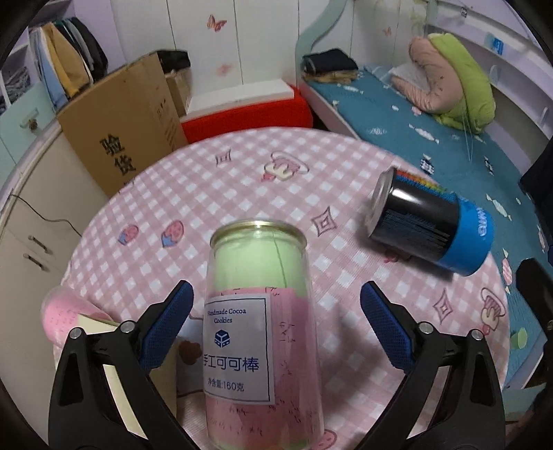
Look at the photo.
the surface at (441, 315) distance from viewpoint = 13 cm
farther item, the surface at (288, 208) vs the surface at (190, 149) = the surface at (190, 149)
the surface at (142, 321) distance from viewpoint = 7 cm
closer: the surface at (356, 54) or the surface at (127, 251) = the surface at (127, 251)
